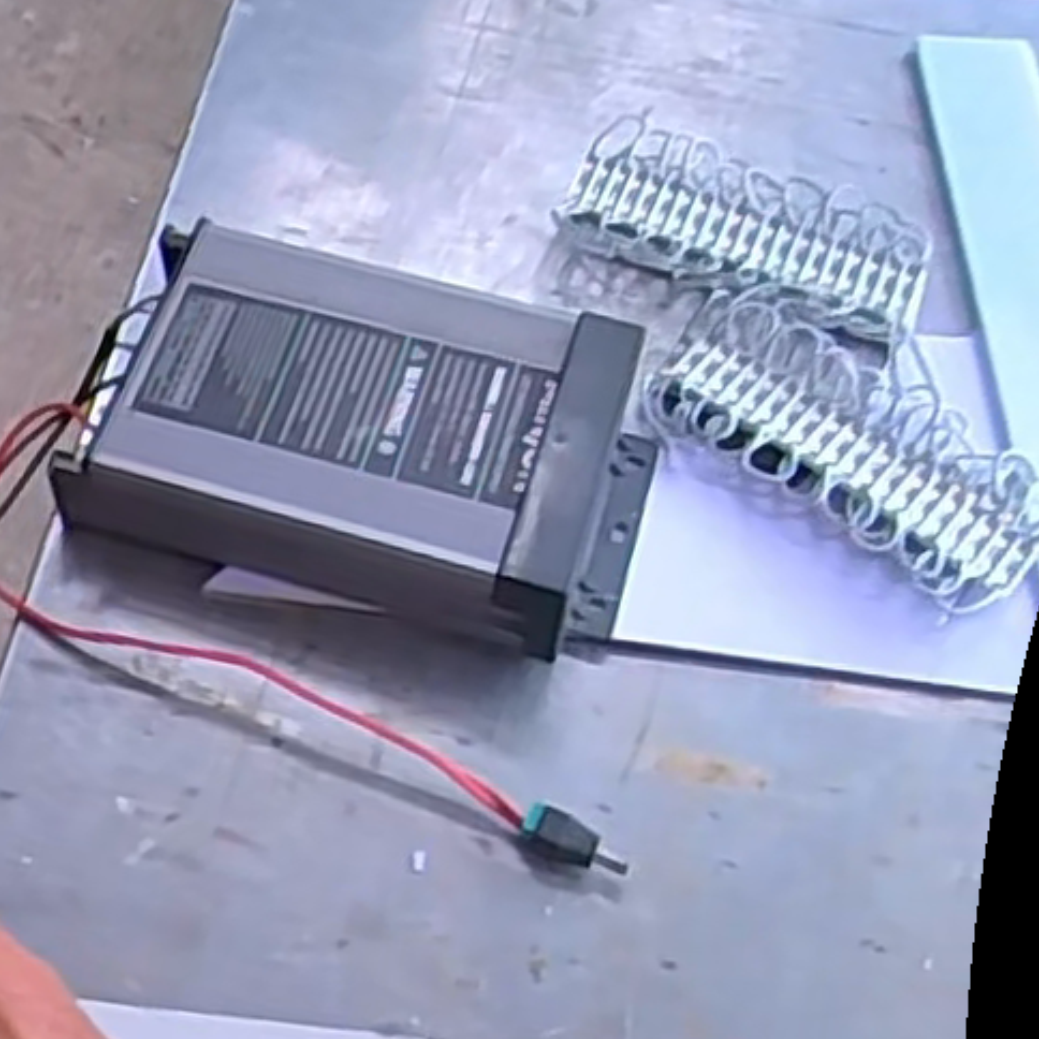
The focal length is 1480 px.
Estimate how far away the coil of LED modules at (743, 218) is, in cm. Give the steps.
Opposite edges: (577, 170), (921, 298)
Actual size ≈ 14.5 cm
Size in pixels = √((921 - 577)² + (298 - 170)²) = 367 px
Depth = focal length × actual size / size in pixels = 1480 × 14.5 / 367 = 58.5 cm
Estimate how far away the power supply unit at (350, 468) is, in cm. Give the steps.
Opposite edges: (123, 374), (640, 519)
Actual size ≈ 18.5 cm
Size in pixels = √((640 - 123)² + (519 - 374)²) = 537 px
Depth = focal length × actual size / size in pixels = 1480 × 18.5 / 537 = 51.0 cm
